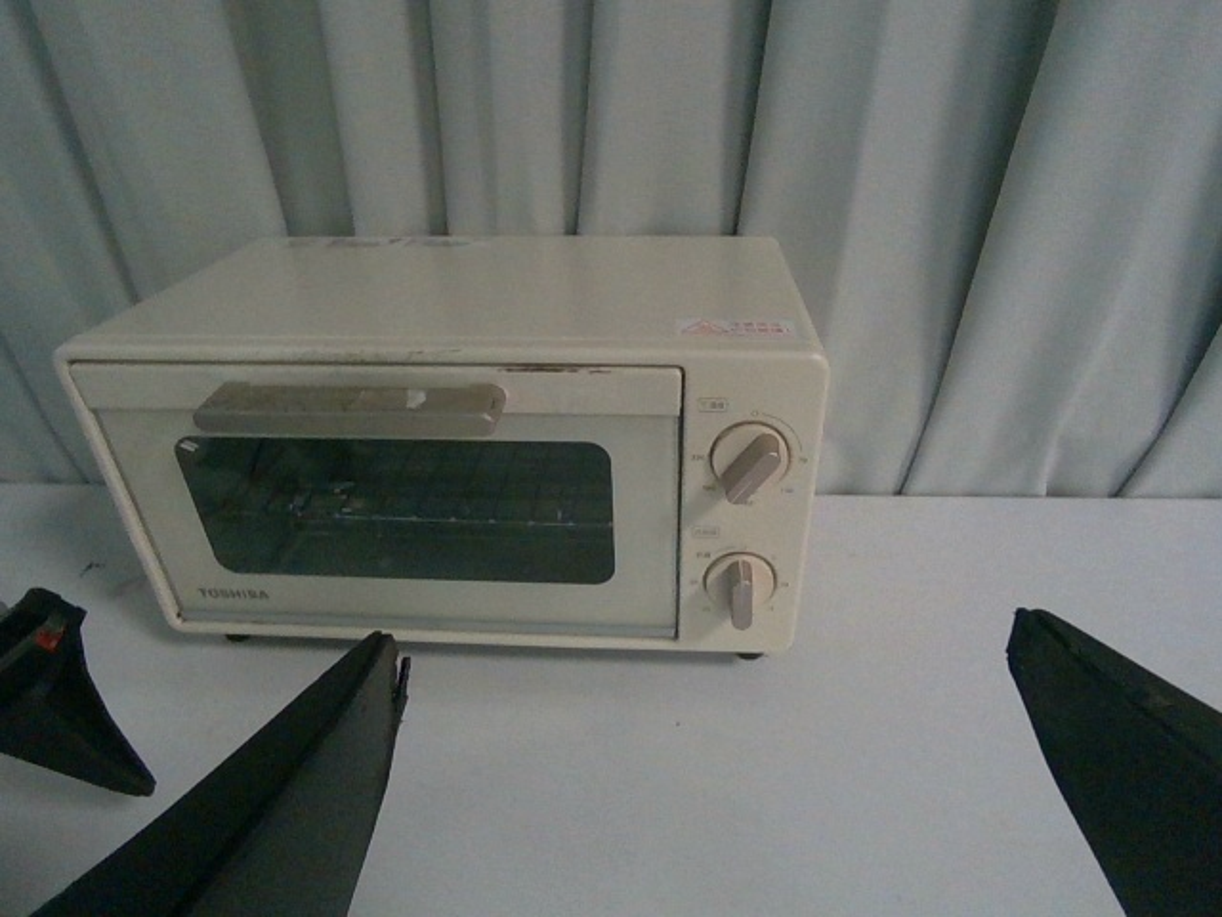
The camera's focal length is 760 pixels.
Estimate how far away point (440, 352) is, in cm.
33.5
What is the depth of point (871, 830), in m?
0.36
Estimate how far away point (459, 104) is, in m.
0.45
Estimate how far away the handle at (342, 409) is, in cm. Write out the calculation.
True span ≈ 13.5 cm
Edge pixels: (197, 409), (501, 411)
Apparent span = √((501 − 197)² + (411 − 409)²) = 304 px
Distance = focal length × true span / apparent span = 760 × 13.5 / 304 = 33.8 cm
